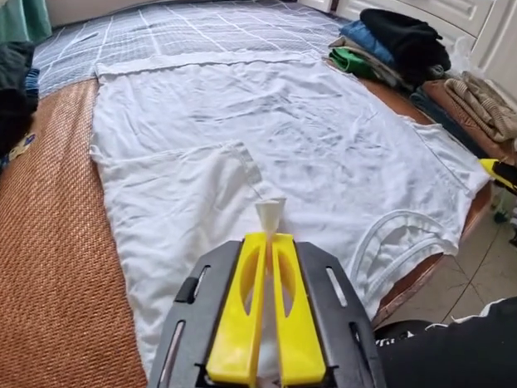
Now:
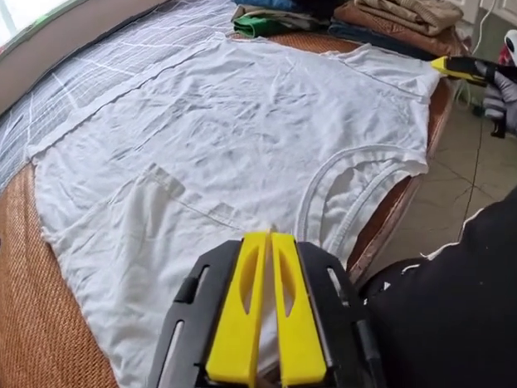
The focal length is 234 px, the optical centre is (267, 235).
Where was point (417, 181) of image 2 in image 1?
[444, 259]
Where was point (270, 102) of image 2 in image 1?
[350, 139]
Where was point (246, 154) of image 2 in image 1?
[323, 175]
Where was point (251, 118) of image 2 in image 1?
[333, 145]
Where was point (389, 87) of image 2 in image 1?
[446, 171]
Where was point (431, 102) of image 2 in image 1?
[474, 198]
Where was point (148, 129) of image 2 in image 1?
[232, 107]
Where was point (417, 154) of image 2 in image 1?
[453, 238]
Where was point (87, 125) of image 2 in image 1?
[168, 74]
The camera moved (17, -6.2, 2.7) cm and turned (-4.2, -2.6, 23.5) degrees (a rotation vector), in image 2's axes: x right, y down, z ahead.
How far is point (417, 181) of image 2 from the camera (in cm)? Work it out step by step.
In image 1: (444, 259)
Lens distortion: too large to triangulate
Depth by eye ~ 62.9 cm
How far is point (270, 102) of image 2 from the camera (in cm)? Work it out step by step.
In image 1: (350, 139)
Lens distortion: too large to triangulate
Depth by eye ~ 80.0 cm
